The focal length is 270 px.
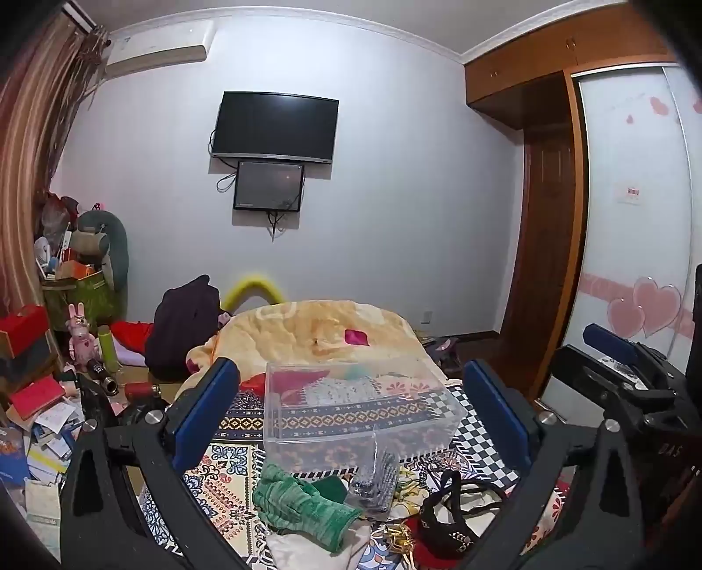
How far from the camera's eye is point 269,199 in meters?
1.46

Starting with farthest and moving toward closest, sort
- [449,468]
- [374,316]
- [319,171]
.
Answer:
1. [319,171]
2. [374,316]
3. [449,468]

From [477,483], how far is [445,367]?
1563 mm

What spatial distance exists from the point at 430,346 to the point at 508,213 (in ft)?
4.78

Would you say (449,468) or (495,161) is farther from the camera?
(495,161)

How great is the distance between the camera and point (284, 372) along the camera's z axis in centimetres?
39.8

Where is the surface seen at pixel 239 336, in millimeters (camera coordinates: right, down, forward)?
(-373, 177, 832)

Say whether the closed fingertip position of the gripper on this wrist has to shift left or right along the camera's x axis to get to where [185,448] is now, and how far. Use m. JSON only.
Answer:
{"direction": "left", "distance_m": 0.049}

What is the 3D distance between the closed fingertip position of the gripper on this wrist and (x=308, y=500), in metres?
0.17

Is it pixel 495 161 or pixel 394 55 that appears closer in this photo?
pixel 394 55

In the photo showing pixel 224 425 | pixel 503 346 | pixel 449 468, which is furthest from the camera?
pixel 503 346

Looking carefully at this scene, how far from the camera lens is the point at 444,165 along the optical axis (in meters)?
1.80

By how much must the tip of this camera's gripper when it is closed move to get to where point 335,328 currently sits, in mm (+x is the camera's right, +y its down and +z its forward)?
(-56, 122, 802)

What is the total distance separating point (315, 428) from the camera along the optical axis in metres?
0.36

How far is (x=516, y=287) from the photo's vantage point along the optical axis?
214.5 centimetres

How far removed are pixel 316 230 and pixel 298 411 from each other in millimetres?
1387

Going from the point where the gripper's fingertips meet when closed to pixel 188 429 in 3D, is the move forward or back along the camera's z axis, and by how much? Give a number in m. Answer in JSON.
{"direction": "back", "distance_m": 0.068}

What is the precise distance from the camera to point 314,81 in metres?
1.40

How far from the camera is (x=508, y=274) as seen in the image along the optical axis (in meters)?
2.22

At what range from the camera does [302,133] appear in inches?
55.89

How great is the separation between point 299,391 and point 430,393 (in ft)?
0.70

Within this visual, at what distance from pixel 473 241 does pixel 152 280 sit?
2.39 metres

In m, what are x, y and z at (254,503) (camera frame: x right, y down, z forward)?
(-0.105, 0.238, 0.204)

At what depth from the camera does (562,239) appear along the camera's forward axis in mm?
1634

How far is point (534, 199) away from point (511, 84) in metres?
1.05

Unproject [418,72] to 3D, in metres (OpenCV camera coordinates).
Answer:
(0.513, -1.617, 1.557)
